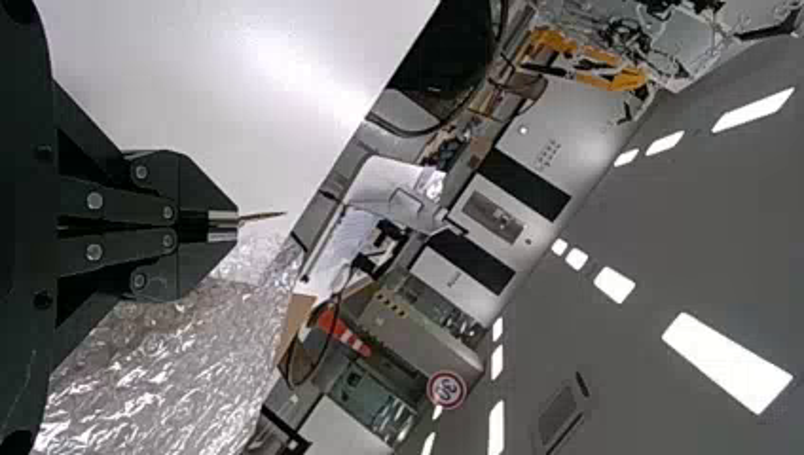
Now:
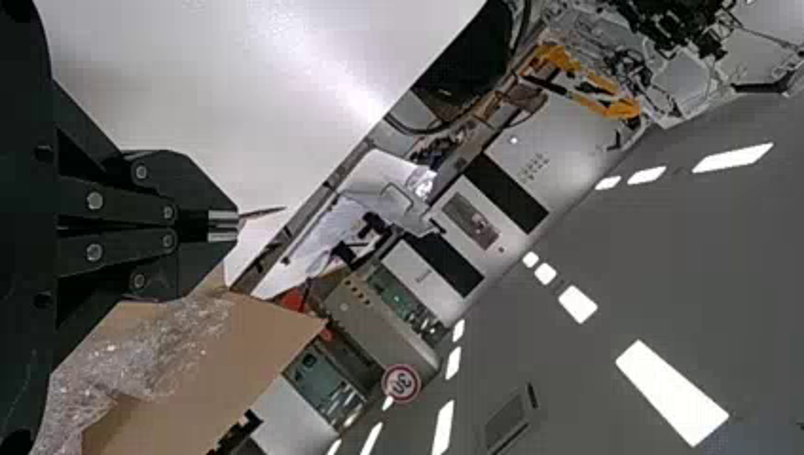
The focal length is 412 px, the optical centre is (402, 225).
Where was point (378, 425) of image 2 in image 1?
[431, 435]
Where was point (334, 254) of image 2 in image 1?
[355, 267]
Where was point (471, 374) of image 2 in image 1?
[516, 371]
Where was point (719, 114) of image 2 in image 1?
[730, 68]
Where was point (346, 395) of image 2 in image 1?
[395, 409]
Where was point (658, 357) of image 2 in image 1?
[708, 327]
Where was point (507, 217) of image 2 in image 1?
[528, 208]
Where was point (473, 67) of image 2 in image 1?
[458, 60]
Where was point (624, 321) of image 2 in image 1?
[666, 294]
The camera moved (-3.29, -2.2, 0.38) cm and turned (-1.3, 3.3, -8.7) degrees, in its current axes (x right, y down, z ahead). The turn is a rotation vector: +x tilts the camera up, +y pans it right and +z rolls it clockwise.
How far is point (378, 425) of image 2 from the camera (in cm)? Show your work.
In image 1: (431, 435)
Lens distortion: small
Without the rotation = (431, 435) rotated by (1.3, -3.3, 8.7) degrees = (376, 424)
Shift in x = 376 - 378 = -2 px, too small to triangulate
Estimated depth ~ 872.5 cm
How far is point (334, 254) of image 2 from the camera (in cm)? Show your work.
In image 1: (355, 267)
Lens distortion: small
Without the rotation = (355, 267) rotated by (1.3, -3.3, 8.7) degrees = (326, 248)
Shift in x = 326 - 334 = -8 px, too small to triangulate
Estimated depth ~ 152.9 cm
